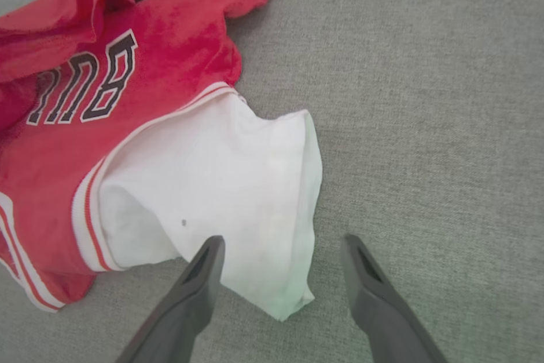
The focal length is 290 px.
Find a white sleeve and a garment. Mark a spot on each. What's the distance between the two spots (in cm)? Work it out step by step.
White sleeve: at (215, 174), depth ≈ 13.5 cm
Garment: at (53, 97), depth ≈ 22.0 cm
Gap across the image ≈ 15.9 cm
Depth gap = 22.0 - 13.5 = 8.5 cm
Total distance = √(gap across the image² + depth gap²) = √(15.9² + 8.5²) = 18.0 cm
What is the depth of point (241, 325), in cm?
15.3
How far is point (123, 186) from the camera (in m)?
0.132
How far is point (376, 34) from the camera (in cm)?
17.7
